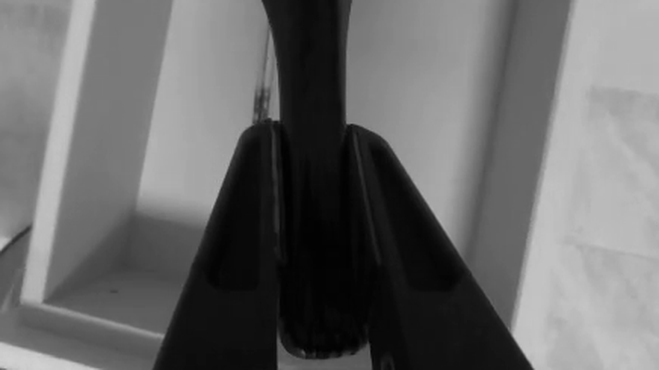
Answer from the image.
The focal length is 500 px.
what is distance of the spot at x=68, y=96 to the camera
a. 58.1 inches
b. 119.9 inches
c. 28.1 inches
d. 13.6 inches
d
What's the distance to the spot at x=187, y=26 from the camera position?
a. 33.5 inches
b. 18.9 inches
b
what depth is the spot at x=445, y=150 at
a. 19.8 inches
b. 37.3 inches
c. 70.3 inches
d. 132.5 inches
a
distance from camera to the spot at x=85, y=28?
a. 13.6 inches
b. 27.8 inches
a
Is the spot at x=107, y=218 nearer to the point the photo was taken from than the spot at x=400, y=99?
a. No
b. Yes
b
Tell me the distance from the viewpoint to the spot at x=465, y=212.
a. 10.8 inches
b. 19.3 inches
b
